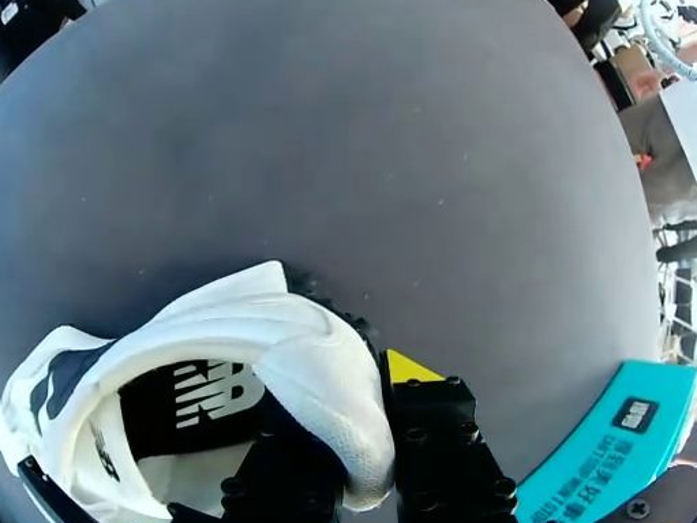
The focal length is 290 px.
Is the spot at (355, 292) in excess of 0.4m from the lens? -> No
Is the spot at (463, 250) or the spot at (208, 183) the nearer one? -> The spot at (208, 183)
In the actual world, the spot at (463, 250) is how far from the spot at (505, 93)? -> 0.172m
From the camera's point of view, is the spot at (142, 142) or the spot at (589, 313) farther away? -> The spot at (589, 313)
Give me the depth of the spot at (457, 223). -> 0.192m
depth from camera for the spot at (505, 93) -> 0.216m
How far apart, point to point, are the spot at (142, 142) and the spot at (355, 292)? -> 0.172m
